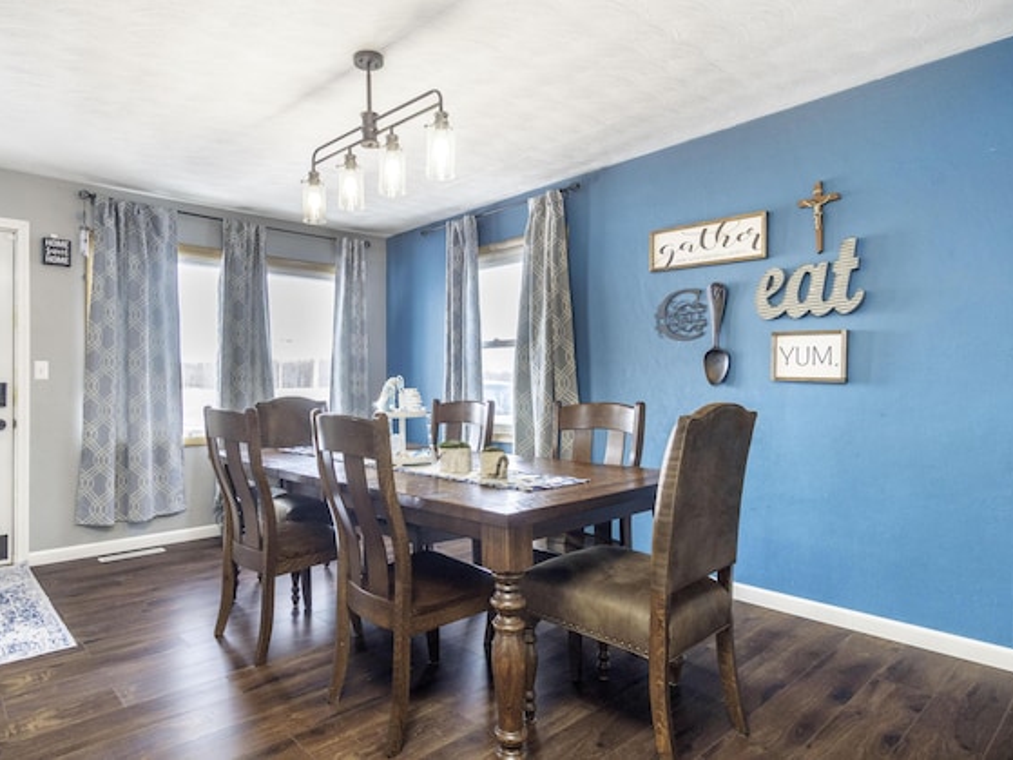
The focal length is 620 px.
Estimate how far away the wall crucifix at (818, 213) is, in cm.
280.3
